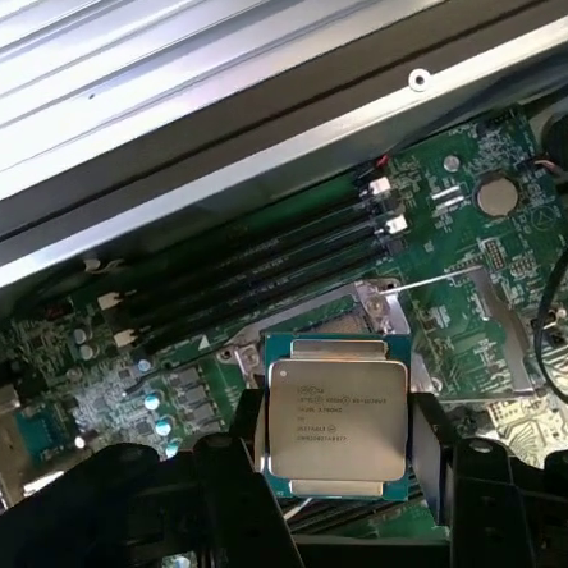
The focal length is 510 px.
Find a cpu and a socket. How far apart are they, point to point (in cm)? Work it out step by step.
Cpu: pixel (338, 418), depth ≈ 14.2 cm
Socket: pixel (339, 319), depth ≈ 26.0 cm
Offset across the image ≈ 1.9 cm
Depth offset = 26.0 - 14.2 = 11.8 cm
Distance = sqrt(offset across the image^2 + depth offset^2) = sqrt(1.9^2 + 11.8^2) = 12.0 cm
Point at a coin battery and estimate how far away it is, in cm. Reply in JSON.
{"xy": [495, 196], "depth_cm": 25.2}
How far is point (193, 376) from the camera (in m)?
0.265
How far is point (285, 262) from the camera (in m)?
0.262
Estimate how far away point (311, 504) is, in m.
0.265
